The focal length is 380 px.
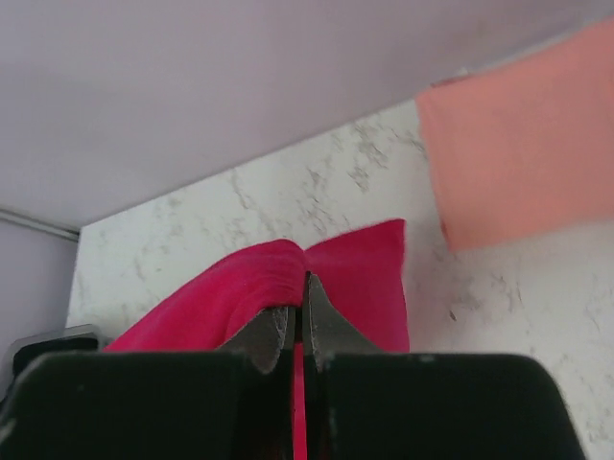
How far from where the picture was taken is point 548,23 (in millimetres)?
485

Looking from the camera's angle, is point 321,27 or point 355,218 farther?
point 355,218

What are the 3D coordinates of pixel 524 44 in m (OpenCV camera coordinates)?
(0.303, -0.258, 0.513)

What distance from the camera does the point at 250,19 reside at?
1.477 feet

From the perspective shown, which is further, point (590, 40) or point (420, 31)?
point (420, 31)

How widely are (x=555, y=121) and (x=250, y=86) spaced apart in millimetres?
395

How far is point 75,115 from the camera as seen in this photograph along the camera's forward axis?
0.58 metres

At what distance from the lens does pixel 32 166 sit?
0.69 m

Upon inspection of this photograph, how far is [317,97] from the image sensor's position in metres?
0.58

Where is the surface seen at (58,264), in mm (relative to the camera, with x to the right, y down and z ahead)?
(-608, 84, 914)

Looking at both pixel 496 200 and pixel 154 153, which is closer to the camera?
pixel 496 200

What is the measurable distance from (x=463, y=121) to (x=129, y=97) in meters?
0.47

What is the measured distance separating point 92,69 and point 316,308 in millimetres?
545

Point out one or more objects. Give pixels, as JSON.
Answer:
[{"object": "red cloth", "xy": [363, 278]}]

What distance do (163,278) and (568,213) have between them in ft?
2.19

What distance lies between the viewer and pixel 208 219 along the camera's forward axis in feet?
2.40

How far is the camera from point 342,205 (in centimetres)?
60.0

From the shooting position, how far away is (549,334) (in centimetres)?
41.9
